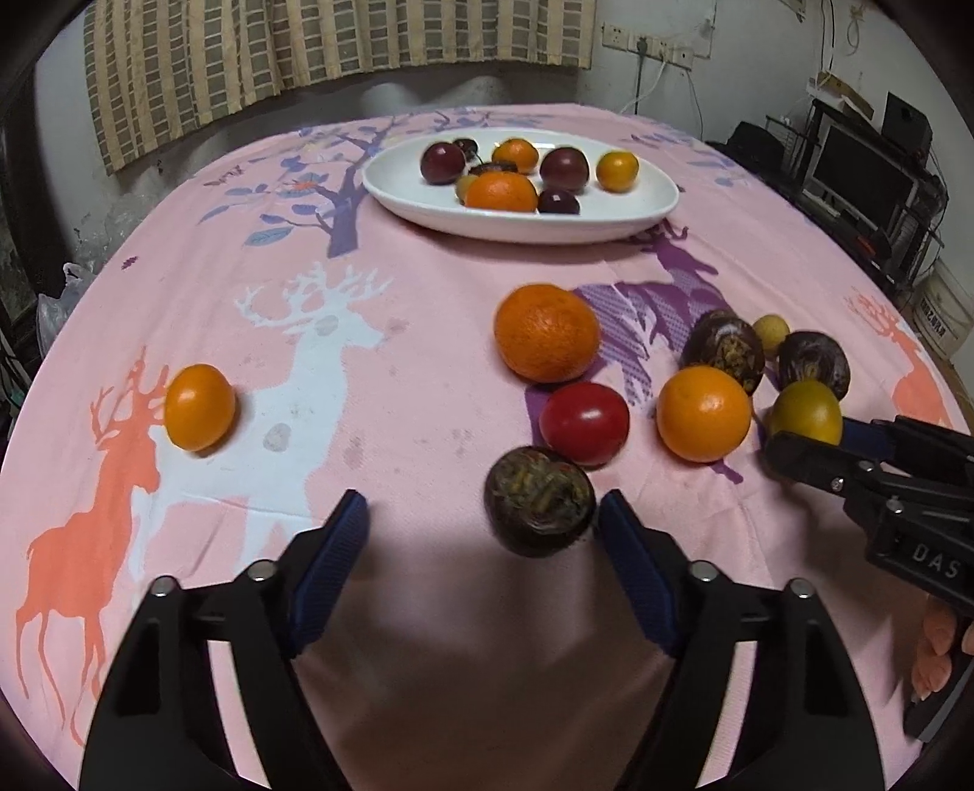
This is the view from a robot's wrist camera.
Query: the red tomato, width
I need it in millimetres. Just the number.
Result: 31
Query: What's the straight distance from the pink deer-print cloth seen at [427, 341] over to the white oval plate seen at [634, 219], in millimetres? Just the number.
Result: 140
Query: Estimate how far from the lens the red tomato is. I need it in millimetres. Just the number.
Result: 120
